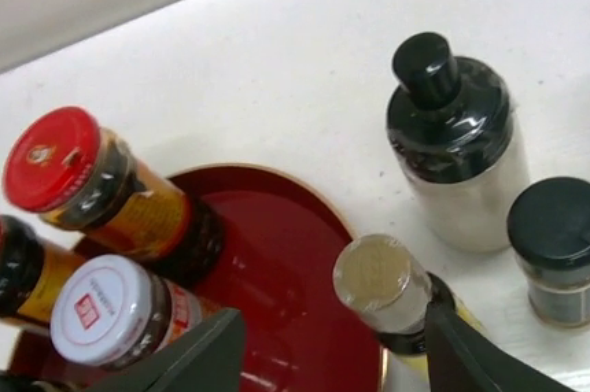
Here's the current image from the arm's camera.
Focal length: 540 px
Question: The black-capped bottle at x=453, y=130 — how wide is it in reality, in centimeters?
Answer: roughly 5.8 centimeters

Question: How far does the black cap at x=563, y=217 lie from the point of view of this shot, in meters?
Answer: Estimated at 0.213 meters.

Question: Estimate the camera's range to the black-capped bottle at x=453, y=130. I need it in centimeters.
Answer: The black-capped bottle at x=453, y=130 sits about 23.8 centimeters away.

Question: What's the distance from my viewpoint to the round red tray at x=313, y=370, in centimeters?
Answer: 33.7 centimeters from the camera.

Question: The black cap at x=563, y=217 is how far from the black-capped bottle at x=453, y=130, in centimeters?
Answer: They're about 6.1 centimeters apart.

